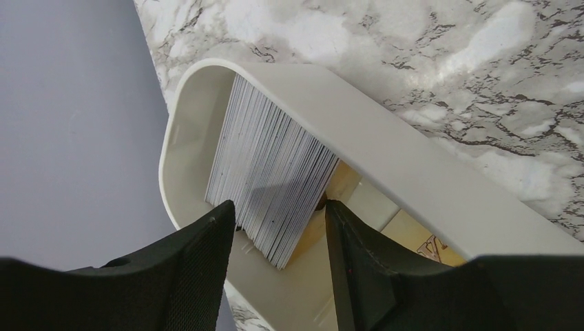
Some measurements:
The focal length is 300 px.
Depth order question: does the surface at (453, 187) come after the surface at (204, 184) going away from the camera?
no
How far into the scene is the surface at (478, 188), counting from the camera?
12.8cm
Quick sanity check: the surface at (96, 180) more than 60cm out from the camera?
no
